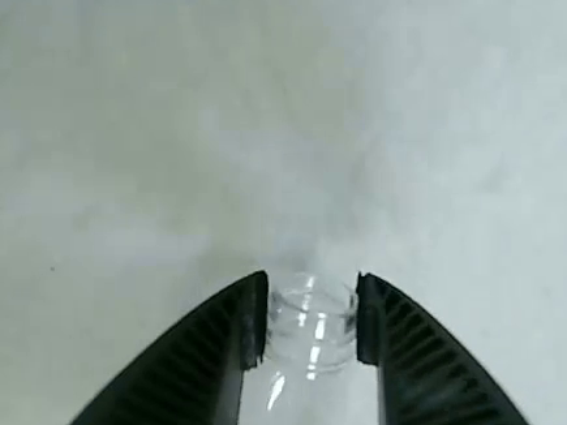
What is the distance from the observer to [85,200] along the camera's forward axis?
144 millimetres

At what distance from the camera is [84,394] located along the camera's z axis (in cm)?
15.7

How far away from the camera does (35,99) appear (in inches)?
5.41

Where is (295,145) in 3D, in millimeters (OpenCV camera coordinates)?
(3, -16, 143)

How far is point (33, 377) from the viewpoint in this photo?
155 mm

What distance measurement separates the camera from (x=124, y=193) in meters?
0.14

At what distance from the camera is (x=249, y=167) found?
144 millimetres

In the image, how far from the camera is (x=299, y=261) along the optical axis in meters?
0.15

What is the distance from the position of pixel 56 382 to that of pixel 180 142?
7.1 cm

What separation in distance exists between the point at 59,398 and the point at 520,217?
0.426 ft

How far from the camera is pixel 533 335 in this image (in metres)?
0.16

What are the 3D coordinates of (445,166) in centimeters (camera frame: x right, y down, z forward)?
(4.1, -1.2, 14.7)

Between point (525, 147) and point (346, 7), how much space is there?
0.06 m

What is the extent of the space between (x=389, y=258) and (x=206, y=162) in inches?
2.07
